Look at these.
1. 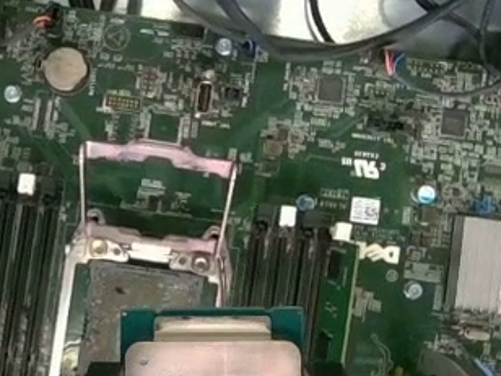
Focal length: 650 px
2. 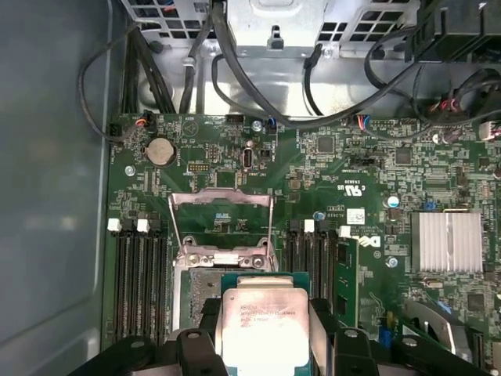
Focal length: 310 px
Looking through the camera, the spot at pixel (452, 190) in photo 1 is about 12 inches away.
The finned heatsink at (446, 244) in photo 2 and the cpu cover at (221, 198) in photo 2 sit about 6 inches from each other.
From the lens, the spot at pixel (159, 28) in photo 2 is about 9 inches away.
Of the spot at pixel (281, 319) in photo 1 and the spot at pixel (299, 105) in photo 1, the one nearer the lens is the spot at pixel (281, 319) in photo 1.
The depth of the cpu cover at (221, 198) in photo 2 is 9 inches.
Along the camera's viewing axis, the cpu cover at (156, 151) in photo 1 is 12 inches out.
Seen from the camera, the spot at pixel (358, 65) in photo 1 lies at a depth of 12 inches.
